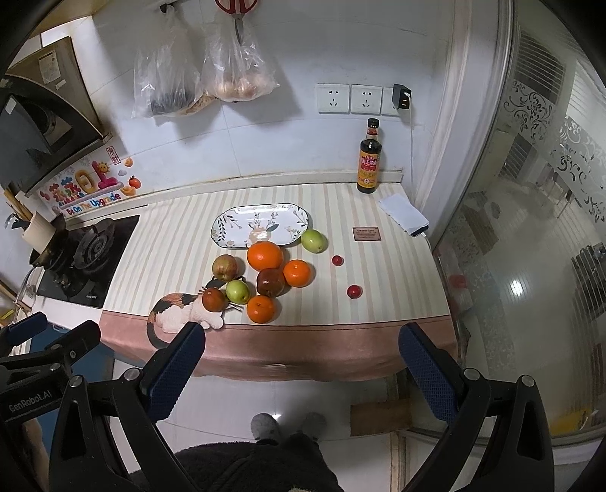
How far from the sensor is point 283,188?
0.757m

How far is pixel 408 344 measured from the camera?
98 mm

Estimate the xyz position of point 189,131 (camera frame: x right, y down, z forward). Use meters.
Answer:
(-0.342, -0.383, 0.581)

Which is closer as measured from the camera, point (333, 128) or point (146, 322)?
point (146, 322)

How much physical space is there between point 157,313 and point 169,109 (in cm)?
52.2

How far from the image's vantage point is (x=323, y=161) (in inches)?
27.75

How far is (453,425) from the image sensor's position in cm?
4.5

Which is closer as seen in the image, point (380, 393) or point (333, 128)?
point (333, 128)

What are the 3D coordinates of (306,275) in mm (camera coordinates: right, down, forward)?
(13, 41, 522)

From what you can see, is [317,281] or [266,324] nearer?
[266,324]

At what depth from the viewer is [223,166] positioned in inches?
27.74

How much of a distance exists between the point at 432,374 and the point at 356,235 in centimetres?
56.5

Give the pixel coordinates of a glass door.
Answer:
(530, 227)

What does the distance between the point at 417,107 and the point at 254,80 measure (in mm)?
454

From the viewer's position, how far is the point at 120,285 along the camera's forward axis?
1.891ft

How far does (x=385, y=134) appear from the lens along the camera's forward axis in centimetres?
60.6

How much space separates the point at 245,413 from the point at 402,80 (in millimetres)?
1499

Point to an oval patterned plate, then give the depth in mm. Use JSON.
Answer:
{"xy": [231, 227], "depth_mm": 660}

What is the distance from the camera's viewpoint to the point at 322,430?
92.8 cm
